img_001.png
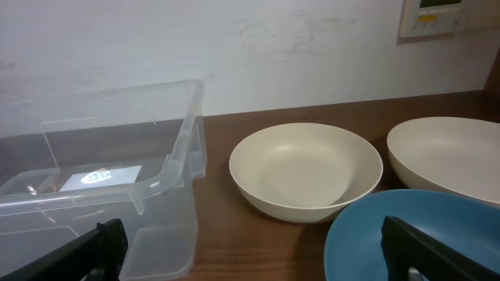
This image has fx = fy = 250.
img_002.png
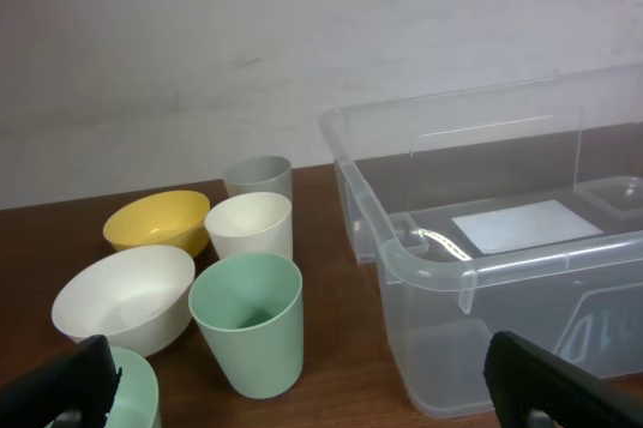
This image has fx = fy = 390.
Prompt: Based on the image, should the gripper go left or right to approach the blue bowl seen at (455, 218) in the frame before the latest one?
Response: Right

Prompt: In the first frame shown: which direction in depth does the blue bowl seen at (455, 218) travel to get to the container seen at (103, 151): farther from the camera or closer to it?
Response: Farther

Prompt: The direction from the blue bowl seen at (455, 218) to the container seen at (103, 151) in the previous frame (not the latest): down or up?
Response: Up

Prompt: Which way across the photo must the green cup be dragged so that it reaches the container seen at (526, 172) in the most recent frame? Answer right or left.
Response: Right

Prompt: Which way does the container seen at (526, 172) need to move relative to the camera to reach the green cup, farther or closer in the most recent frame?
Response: Closer

